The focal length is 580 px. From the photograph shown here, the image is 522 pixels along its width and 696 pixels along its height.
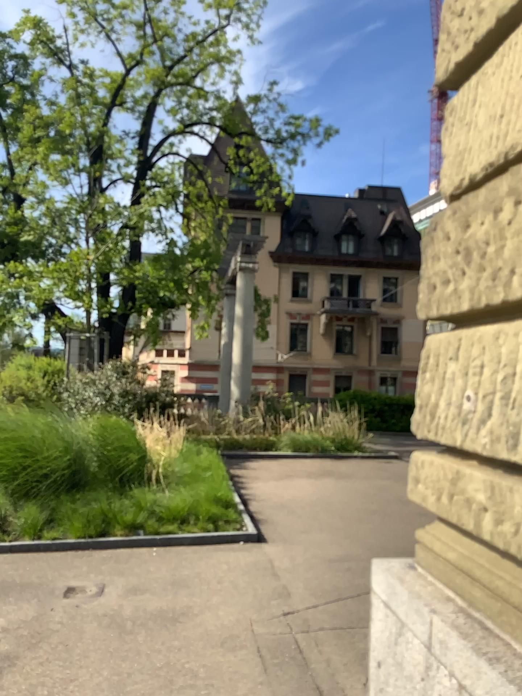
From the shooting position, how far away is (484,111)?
2104mm

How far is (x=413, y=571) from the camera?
233 centimetres

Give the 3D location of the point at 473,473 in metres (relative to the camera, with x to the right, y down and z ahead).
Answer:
(0.73, 0.46, 1.98)

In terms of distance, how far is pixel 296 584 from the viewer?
411 centimetres

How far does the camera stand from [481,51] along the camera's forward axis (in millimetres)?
2135

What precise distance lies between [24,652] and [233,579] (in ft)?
5.15

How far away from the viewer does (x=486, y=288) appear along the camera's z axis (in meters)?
2.01

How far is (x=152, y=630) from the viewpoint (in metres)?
3.45

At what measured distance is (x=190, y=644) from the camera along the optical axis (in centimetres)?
329

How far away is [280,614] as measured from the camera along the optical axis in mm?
3646

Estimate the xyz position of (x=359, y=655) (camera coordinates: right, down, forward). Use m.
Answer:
(0.53, 1.69, 3.10)

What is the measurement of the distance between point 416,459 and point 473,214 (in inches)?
38.2

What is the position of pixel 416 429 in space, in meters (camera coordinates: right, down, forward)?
(0.65, 0.37, 2.39)

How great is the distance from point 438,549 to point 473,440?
503mm

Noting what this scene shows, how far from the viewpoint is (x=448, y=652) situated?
72.4 inches
